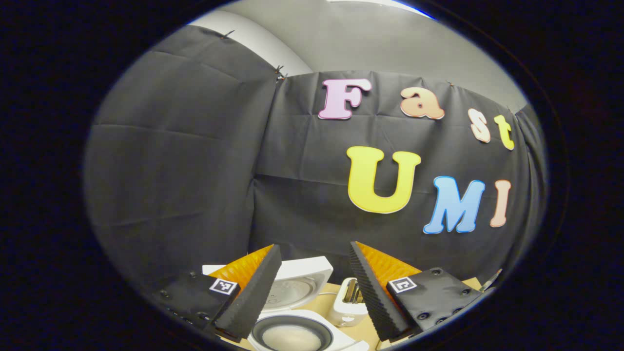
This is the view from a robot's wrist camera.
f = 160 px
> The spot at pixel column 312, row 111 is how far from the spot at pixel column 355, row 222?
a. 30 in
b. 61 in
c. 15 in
a
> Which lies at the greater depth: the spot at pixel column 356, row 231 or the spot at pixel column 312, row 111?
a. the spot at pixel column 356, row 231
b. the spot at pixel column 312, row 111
b
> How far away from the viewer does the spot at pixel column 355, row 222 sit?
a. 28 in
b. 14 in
a
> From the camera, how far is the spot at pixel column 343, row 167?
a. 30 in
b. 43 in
a
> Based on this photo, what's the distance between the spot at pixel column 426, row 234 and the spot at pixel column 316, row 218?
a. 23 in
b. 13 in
a
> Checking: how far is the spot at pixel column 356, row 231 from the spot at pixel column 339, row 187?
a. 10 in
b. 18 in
a
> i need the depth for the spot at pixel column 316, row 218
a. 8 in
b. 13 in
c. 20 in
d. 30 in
d
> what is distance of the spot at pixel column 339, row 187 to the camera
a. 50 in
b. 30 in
b
